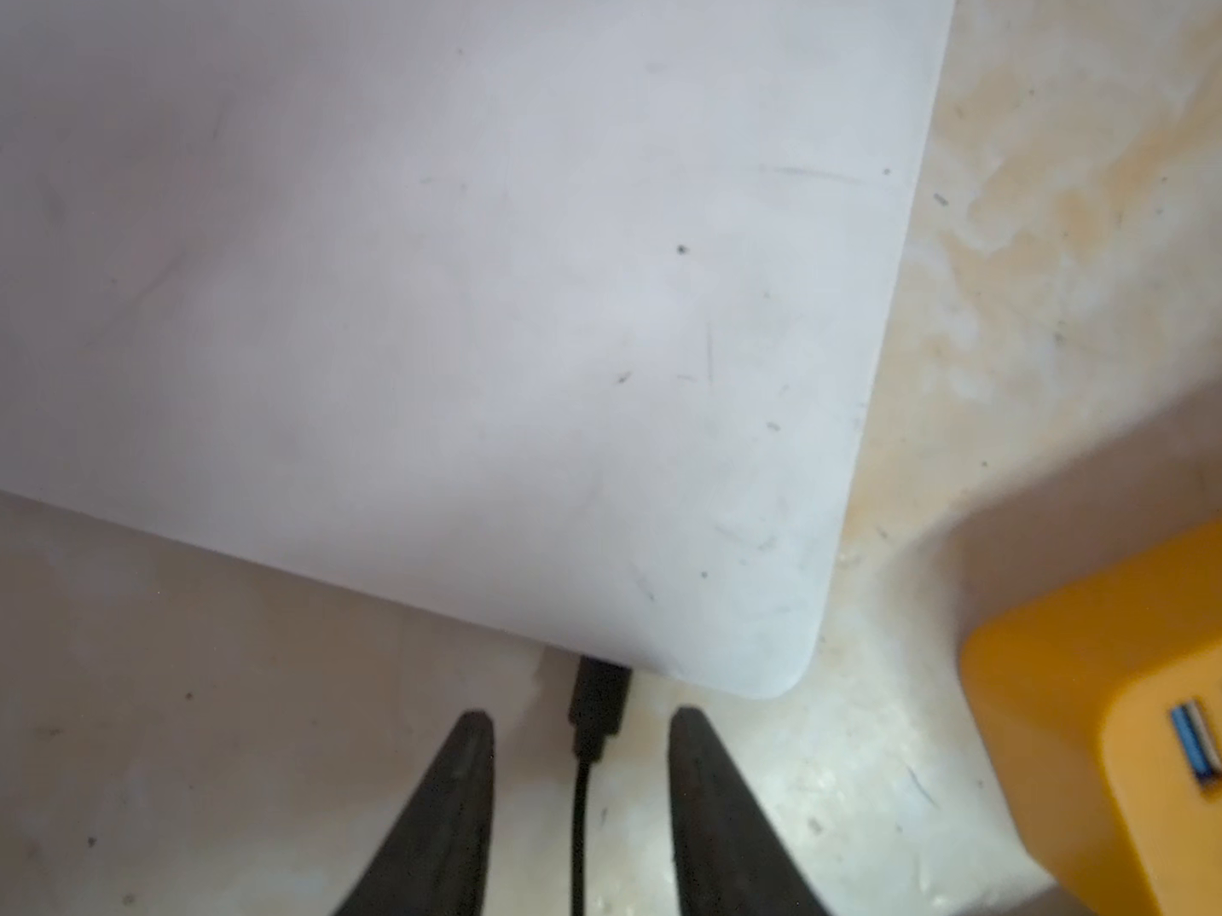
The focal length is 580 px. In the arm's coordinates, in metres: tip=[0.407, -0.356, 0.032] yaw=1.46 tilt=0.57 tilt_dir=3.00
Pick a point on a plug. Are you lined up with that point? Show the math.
Plug: pixel (599, 697)
Where the gripper would land: (573, 718)
Gap right in the picture ≈ 0.005 m
Gap up in the picture ≈ 0.004 m
Picture right, in the arm's axes = (cos(yaw), sin(yaw)) = (cos(1.46), sin(1.46)) = (0.111, 0.994)
Picture up, in the arm's axes = (-sin(yaw), cos(yaw)) = (-0.994, 0.111)
Move = gap right × picture right + gap up × picture up = 0.005 × (0.111, 0.994) + 0.004 × (-0.994, 0.111) = (-0.003, 0.005) m
New position = tip + move = (0.407, -0.356) + (-0.003, 0.005) = (0.404, -0.351) m
Length of the move = √((-0.003)² + 0.005²) = 0.006 m
Lined up (within 0.02 m)? 0.006 < 0.02, so yes
